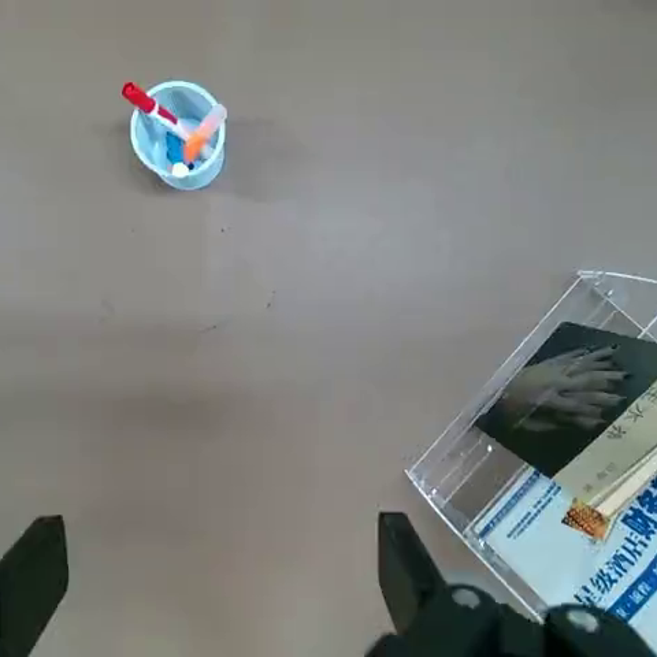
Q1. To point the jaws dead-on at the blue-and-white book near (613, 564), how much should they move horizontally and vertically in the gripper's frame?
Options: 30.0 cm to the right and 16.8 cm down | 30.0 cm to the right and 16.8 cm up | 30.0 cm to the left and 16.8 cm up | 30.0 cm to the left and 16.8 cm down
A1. 30.0 cm to the right and 16.8 cm down

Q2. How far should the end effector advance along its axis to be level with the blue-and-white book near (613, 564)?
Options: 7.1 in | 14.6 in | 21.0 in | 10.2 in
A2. 10.2 in

